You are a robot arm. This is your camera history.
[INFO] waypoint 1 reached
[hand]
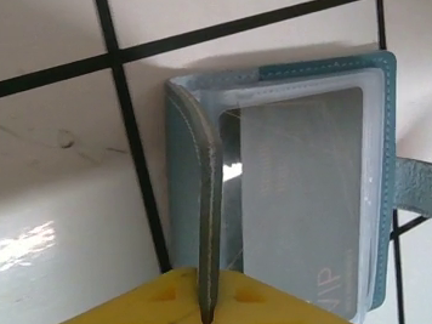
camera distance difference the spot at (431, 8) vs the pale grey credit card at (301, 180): 3.0 centimeters.
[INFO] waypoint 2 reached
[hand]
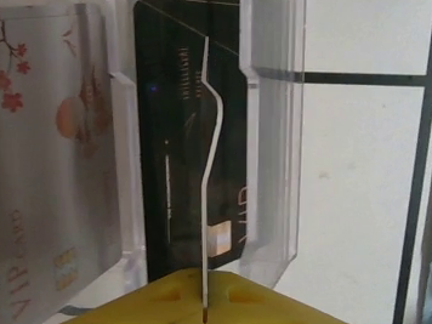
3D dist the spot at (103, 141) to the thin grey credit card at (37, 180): 2.8 centimeters.
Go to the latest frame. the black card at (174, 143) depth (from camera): 13.1 centimeters.
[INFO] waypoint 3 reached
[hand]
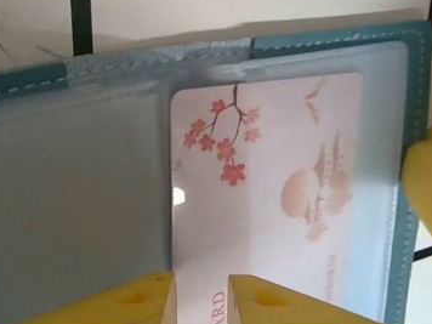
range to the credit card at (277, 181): 12.4 centimeters.
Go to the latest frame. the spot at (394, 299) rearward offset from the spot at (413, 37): 3.5 centimeters.
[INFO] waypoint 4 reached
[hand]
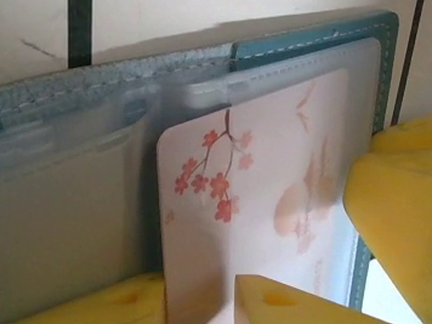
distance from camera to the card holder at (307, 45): 10.0 centimeters.
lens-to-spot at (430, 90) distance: 15.2 centimeters.
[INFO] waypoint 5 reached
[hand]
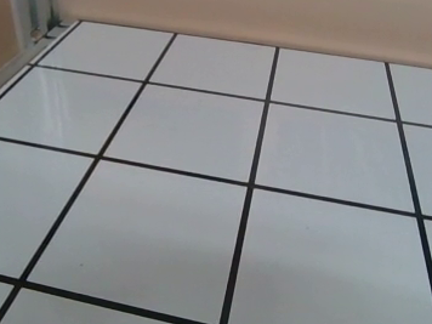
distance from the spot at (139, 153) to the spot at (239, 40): 20.7 centimeters.
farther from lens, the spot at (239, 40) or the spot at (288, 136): The spot at (239, 40).
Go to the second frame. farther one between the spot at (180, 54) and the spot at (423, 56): The spot at (423, 56).
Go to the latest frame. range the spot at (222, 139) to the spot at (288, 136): 4.7 centimeters.
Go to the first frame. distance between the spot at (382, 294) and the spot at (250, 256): 7.5 centimeters.
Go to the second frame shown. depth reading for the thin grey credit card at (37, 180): 13.1 centimeters.
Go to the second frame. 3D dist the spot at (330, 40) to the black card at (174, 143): 6.7 centimeters.
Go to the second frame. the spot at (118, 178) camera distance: 16.3 centimeters.
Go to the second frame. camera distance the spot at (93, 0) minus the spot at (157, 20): 3.6 centimeters.
